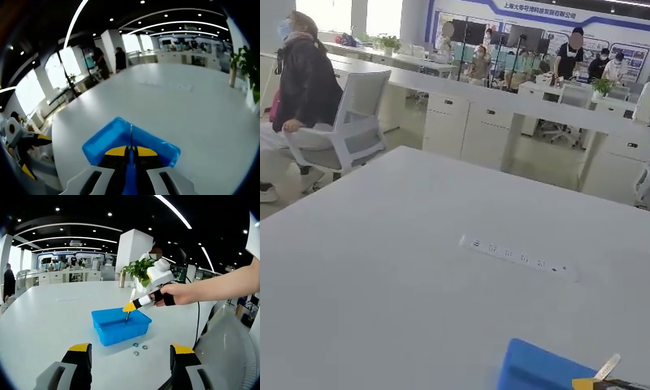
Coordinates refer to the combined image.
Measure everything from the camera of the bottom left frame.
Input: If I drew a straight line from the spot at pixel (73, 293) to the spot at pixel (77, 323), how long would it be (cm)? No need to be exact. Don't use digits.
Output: thirty-eight centimetres
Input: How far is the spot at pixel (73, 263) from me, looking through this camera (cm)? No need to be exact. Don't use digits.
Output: four hundred twenty centimetres
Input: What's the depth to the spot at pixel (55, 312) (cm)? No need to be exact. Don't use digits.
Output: thirty-three centimetres
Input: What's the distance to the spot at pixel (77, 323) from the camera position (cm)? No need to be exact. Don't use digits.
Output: thirty centimetres
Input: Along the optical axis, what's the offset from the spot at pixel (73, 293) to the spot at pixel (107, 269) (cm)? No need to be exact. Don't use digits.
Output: two hundred fourteen centimetres
